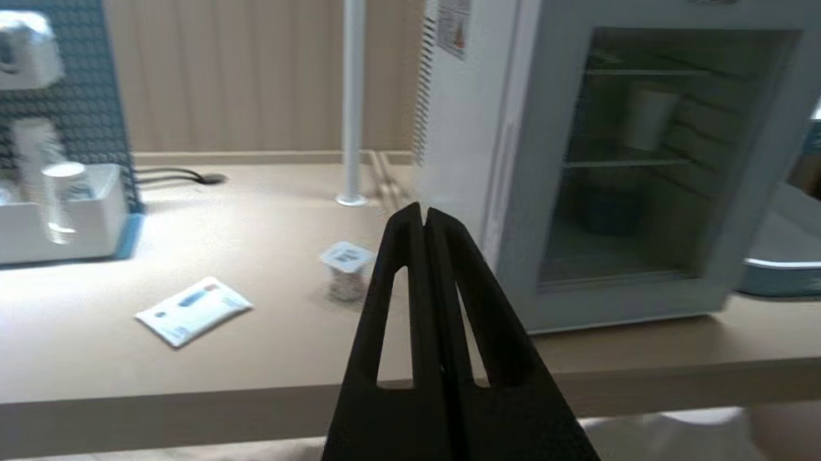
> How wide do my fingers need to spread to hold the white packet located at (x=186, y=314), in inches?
Side to side, the width of the white packet located at (x=186, y=314) is about 4.6 inches.
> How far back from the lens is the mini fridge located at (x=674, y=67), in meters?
The mini fridge located at (x=674, y=67) is at a depth of 0.750 meters.
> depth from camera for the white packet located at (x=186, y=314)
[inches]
Measured from the camera, the white packet located at (x=186, y=314) is 28.8 inches away.
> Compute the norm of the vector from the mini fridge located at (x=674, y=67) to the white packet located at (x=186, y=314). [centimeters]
Going straight from the mini fridge located at (x=674, y=67) to the white packet located at (x=186, y=314) covers 75.2 centimeters.
